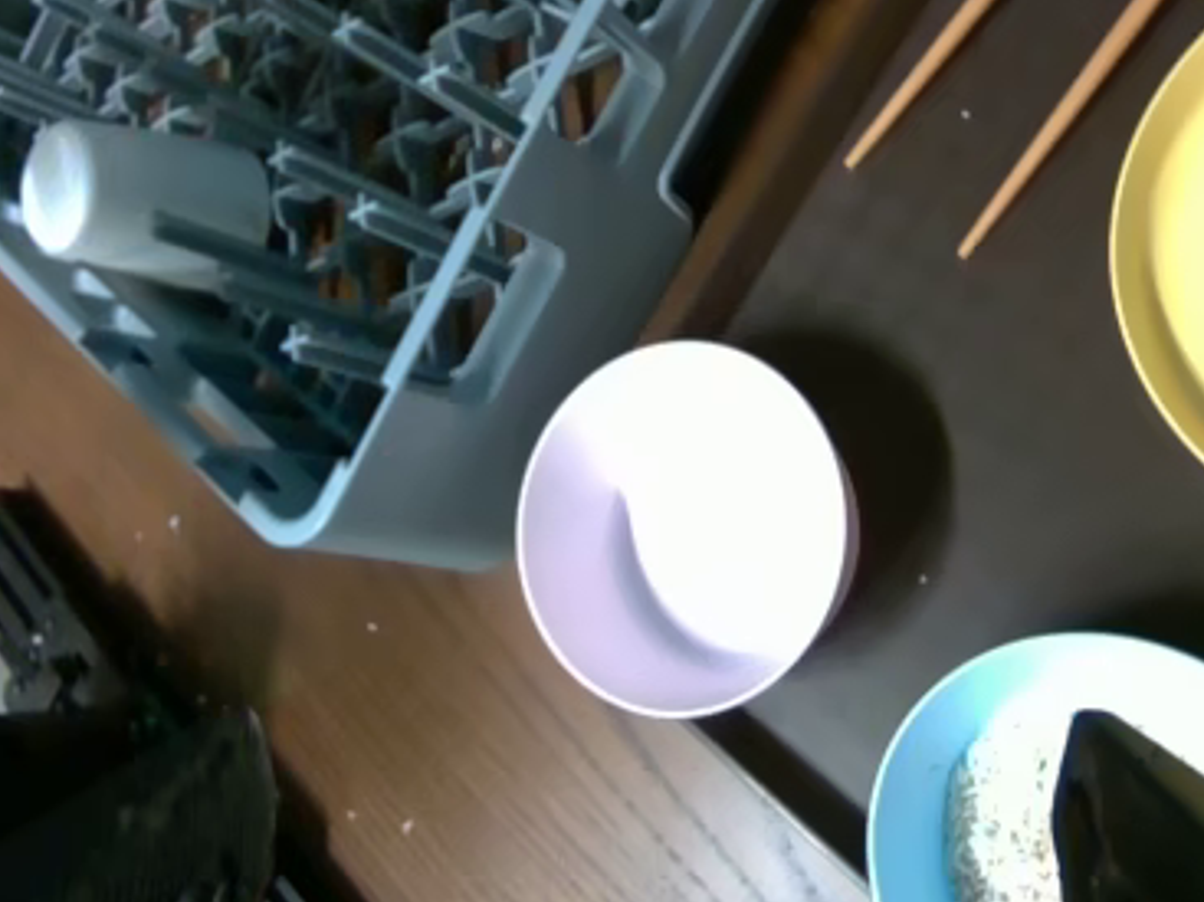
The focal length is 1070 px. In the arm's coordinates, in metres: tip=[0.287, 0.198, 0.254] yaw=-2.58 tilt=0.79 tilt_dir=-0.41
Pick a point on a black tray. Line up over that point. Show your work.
Black tray: pixel (1048, 519)
Spot straight below the gripper: (1067, 683)
Gap right in the image ≈ -0.007 m
Gap up in the image ≈ 0.048 m
Image right, in the arm's axes = (cos(yaw), sin(yaw)) = (cos(-2.58), sin(-2.58)) = (-0.846, -0.533)
Image up, in the arm's axes = (-sin(yaw), cos(yaw)) = (0.533, -0.846)
Move = gap right × image right + gap up × image up = -0.007 × (-0.846, -0.533) + 0.048 × (0.533, -0.846) = (0.032, -0.037) m
Target = tip + move = (0.287, 0.198) + (0.032, -0.037) = (0.319, 0.161) m
Distance to move = √(0.032² + (-0.037)²) = 0.049 m
Already lined up (within 0.02 m)? 0.049 ≥ 0.02, so no
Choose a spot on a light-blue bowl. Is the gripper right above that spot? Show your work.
Light-blue bowl: pixel (1107, 674)
Spot straight below the gripper: (1067, 683)
Gap right in the image ≈ 0.010 m
Gap up in the image ≈ 0.003 m
Image right, in the arm's axes = (cos(yaw), sin(yaw)) = (cos(-2.58), sin(-2.58)) = (-0.846, -0.533)
Image up, in the arm's axes = (-sin(yaw), cos(yaw)) = (0.533, -0.846)
Move = gap right × image right + gap up × image up = 0.010 × (-0.846, -0.533) + 0.003 × (0.533, -0.846) = (-0.007, -0.008) m
Target = tip + move = (0.287, 0.198) + (-0.007, -0.008) = (0.280, 0.190) m
Distance to move = √((-0.007)² + (-0.008)²) = 0.011 m
Lined up (within 0.02 m)? 0.011 < 0.02, so yes
